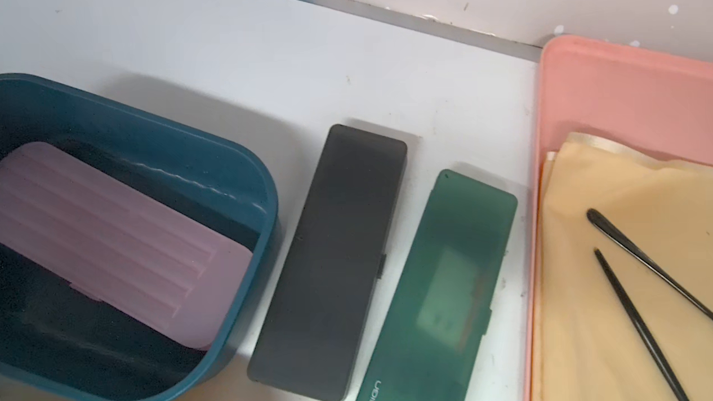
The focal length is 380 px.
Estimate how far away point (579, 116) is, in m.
0.364
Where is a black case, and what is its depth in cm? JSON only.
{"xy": [327, 261], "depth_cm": 28.0}
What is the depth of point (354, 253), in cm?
28.4
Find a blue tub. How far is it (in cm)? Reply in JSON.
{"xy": [245, 173], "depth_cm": 27.8}
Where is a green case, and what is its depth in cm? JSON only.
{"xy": [435, 308], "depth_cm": 27.8}
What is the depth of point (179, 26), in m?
0.369
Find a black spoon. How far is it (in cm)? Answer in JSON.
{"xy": [679, 396], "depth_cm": 28.1}
